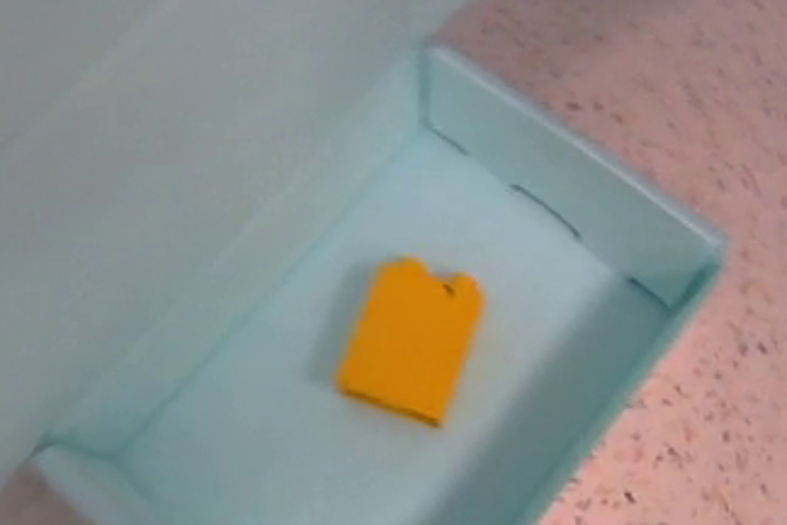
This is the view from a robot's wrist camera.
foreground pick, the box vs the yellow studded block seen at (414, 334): the box
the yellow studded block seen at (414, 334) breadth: 31 millimetres
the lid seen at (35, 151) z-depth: 151 millimetres
